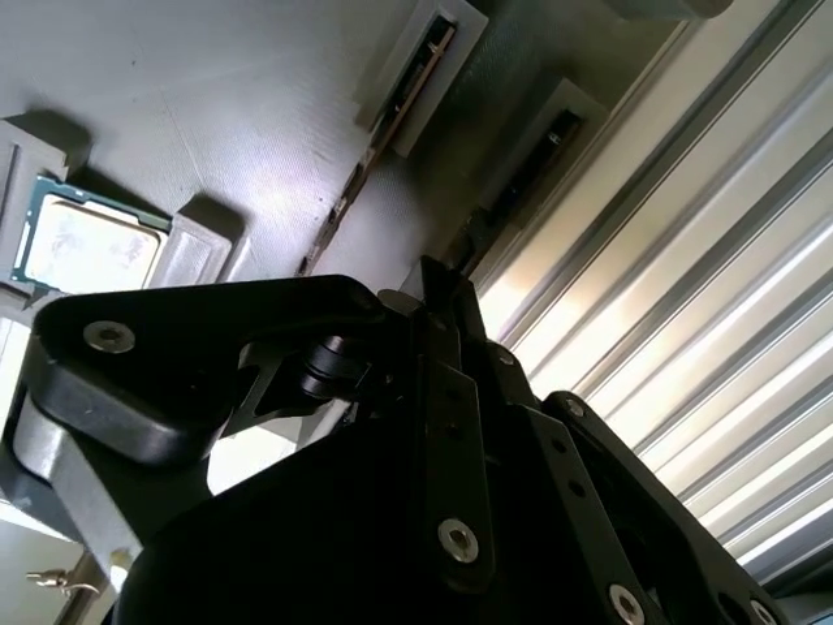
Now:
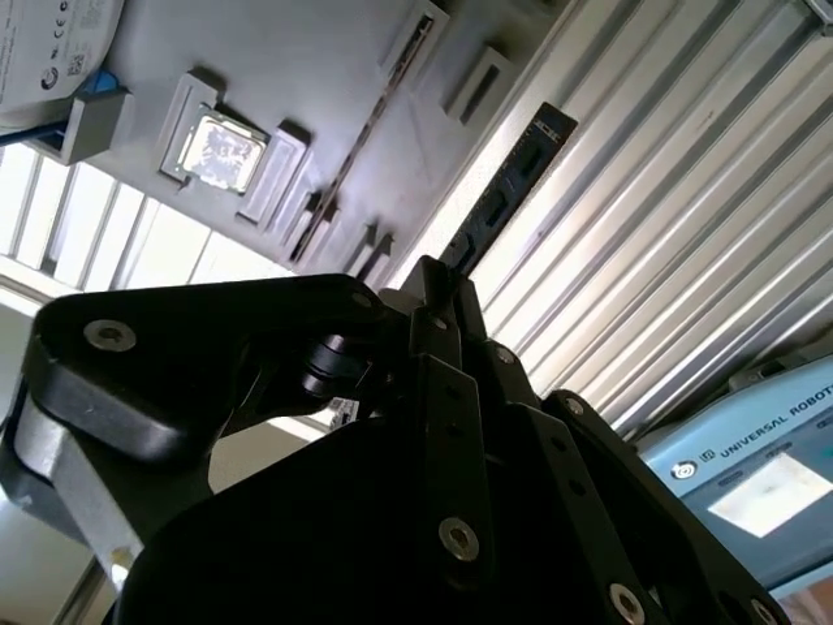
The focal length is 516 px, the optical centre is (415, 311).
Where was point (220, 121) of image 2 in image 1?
[79, 202]
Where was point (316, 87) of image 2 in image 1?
[247, 143]
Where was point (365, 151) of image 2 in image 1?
[333, 247]
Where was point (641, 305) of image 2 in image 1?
[753, 450]
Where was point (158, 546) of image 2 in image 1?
on the gripper
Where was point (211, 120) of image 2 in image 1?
[62, 201]
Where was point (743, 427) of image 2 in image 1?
out of view
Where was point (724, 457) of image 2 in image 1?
out of view
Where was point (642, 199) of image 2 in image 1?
[777, 311]
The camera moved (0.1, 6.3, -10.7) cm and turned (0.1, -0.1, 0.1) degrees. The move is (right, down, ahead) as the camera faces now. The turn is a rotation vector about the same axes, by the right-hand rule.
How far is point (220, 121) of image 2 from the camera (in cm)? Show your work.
Match in image 1: (79, 202)
Lens distortion: small
Without the rotation = (79, 202) rotated by (-0.1, 0.1, -0.1) degrees = (80, 204)
Parallax in x = 80 - 220 = -140 px
Pixels from centre = 80 - 415 = -335 px
Depth = (focal length * move right - pixels from centre * move ahead) / parallax = (516 * 0.1 - (-335) * (-10.7)) / (-140) = (51.6 - 3584.5) / (-140) = -3532.9 / (-140) = 25.2 cm
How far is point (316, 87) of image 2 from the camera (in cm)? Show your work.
Match in image 1: (247, 143)
Lens distortion: small
Without the rotation = (247, 143) rotated by (-0.1, 0.1, -0.1) degrees = (248, 144)
Parallax in x = 248 - 316 = -68 px
Pixels from centre = 248 - 415 = -167 px
Depth = (focal length * move right - pixels from centre * move ahead) / parallax = (516 * 0.1 - (-167) * (-10.7)) / (-68) = (51.6 - 1786.9) / (-68) = -1735.3 / (-68) = 25.5 cm
